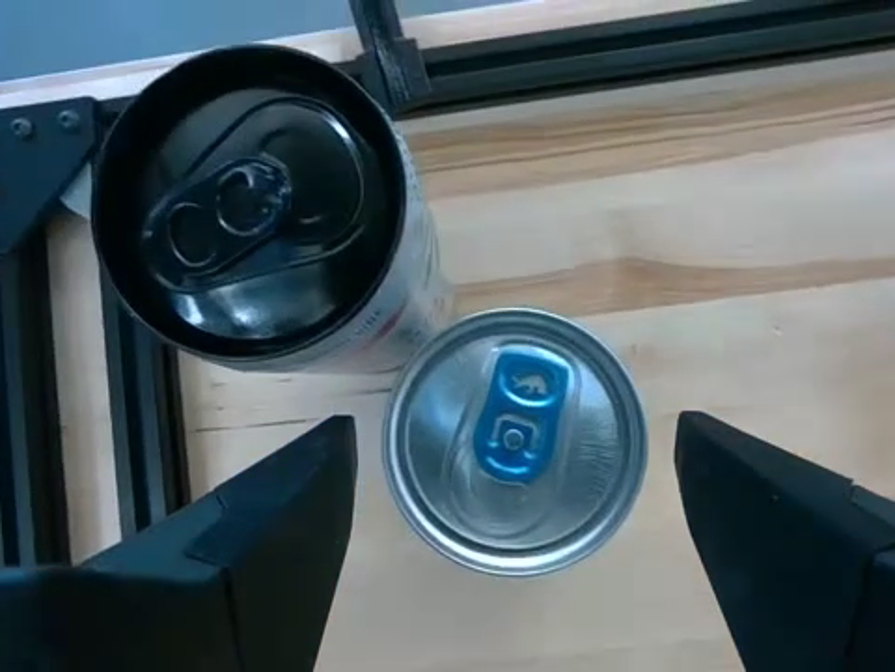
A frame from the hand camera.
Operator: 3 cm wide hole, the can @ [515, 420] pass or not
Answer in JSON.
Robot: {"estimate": false}
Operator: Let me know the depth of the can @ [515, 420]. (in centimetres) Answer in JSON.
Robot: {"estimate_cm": 12.8}
